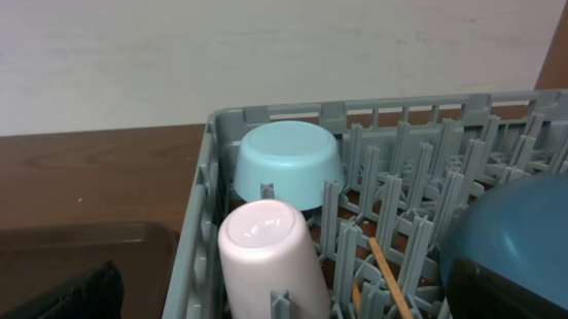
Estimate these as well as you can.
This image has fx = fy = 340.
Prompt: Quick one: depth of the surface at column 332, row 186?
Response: 28.6 cm

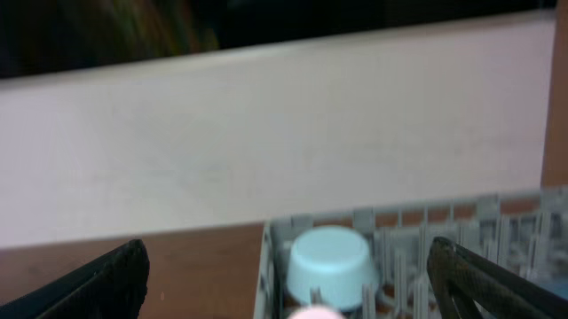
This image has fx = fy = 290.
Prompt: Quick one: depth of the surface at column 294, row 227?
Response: 44.4 cm

